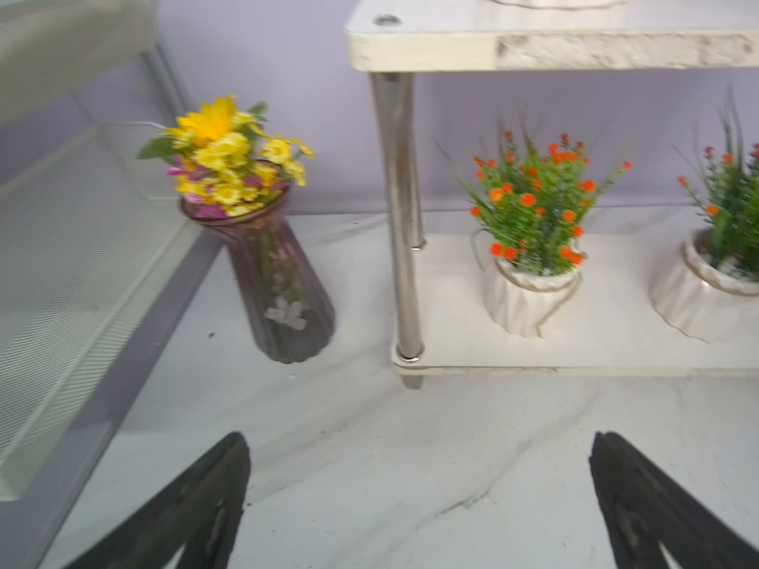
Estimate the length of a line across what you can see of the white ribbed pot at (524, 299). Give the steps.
Actual size ≈ 8.6 cm
Edge pixels: (483, 294), (564, 303)
Size in the image = √((564 - 483)² + (303 - 294)²) = 81 px
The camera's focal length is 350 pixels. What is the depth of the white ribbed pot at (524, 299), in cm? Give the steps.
Distance = focal length · actual size / size in the image = 350 · 8.6 / 81 = 37.2 cm
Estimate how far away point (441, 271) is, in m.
0.447
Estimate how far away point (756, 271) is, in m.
0.323
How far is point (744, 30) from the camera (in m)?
0.154
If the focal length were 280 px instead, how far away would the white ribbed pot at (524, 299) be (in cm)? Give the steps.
Distance = focal length · actual size / size in the image = 280 · 8.6 / 81 = 29.7 cm
